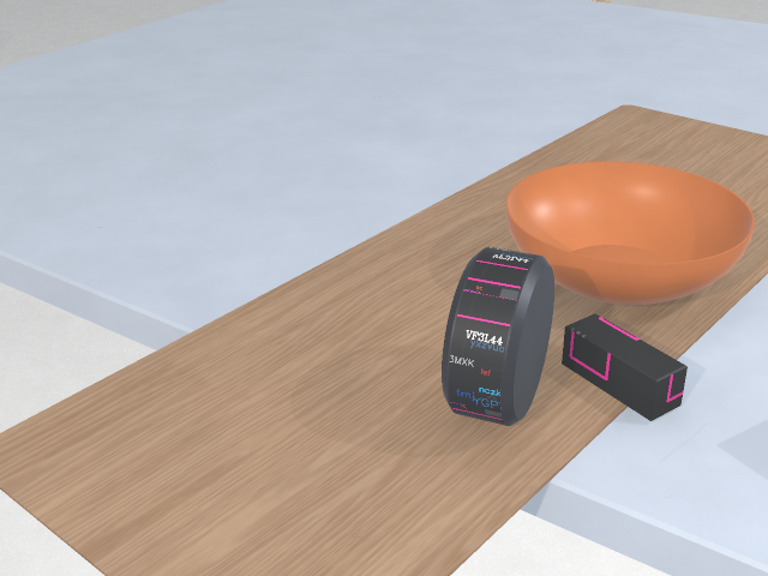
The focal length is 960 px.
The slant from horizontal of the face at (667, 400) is 90°.
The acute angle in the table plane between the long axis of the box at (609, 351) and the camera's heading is 34°.
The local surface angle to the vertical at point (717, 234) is 38°.
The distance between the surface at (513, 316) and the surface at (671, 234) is 9.6 inches.
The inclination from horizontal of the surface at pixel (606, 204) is 50°.
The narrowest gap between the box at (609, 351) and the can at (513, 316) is 0.5 inches.
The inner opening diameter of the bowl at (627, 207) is 5.7 inches.
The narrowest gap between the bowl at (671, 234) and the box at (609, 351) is 0.8 inches.
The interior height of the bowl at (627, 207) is 1.8 inches.
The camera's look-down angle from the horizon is 30°.
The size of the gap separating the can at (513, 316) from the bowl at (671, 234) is 1.7 inches.
